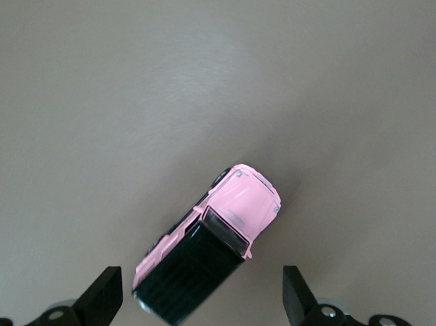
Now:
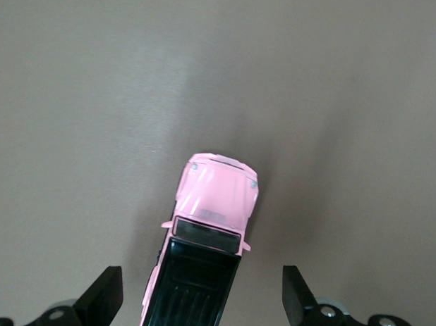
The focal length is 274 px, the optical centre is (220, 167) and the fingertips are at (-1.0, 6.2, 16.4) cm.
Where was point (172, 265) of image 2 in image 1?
[191, 242]
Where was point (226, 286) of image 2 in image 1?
[223, 276]
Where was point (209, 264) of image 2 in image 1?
[219, 254]
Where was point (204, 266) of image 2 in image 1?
[214, 254]
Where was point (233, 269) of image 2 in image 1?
[235, 266]
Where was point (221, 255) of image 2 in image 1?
[230, 251]
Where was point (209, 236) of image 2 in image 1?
[226, 233]
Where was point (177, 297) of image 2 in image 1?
[182, 268]
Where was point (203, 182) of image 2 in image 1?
[239, 189]
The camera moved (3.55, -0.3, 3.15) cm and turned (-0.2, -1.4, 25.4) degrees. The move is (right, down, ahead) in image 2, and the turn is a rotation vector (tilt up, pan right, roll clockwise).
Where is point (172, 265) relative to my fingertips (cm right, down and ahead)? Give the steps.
In image 1: (191, 242)
Lens distortion: small
With the camera's turn undone = (191, 242) rotated by (0.2, 1.4, -25.4) degrees = (232, 245)
Parallax in x = 232 - 172 = 60 px
Pixels from centre = 232 - 220 = 12 px
Depth = (focal length * move right - pixels from centre * move ahead) / parallax = (274 * 3.55 - 12 * 3.15) / 60 = (972.7 - 37.8) / 60 = 934.9 / 60 = 15.6 cm
Right of the camera = (x - centre x) * depth / focal length = (172 - 220) * 15.6 / 274 = -2.7 cm
Down from the camera = (y - centre y) * depth / focal length = (265 - 167) * 15.6 / 274 = 5.6 cm
Offset = (right, down, depth) - fingertips = (-2.7, 5.6, 15.6) - (-1.0, 6.2, 16.4) = (-1.7, -0.6, -0.8) cm
If I closed now, would that point be between the fingertips? yes
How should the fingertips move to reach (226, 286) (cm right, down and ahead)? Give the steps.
In image 1: (223, 276)
Lens distortion: small
With the camera's turn undone = (223, 276) rotated by (0.2, 1.4, -25.4) degrees = (276, 262)
Parallax in x = 276 - 226 = 50 px
Pixels from centre = 276 - 220 = 56 px
Depth = (focal length * move right - pixels from centre * move ahead) / parallax = (274 * 3.55 - 56 * 3.15) / 50 = (972.7 - 176.4) / 50 = 796.3 / 50 = 15.9 cm
Right of the camera = (x - centre x) * depth / focal length = (226 - 220) * 15.9 / 274 = 0.3 cm
Down from the camera = (y - centre y) * depth / focal length = (286 - 167) * 15.9 / 274 = 6.9 cm
Offset = (right, down, depth) - fingertips = (0.3, 6.9, 15.9) - (-1.0, 6.2, 16.4) = (1.3, 0.7, -0.5) cm
If I closed now, would that point be between the fingertips? yes
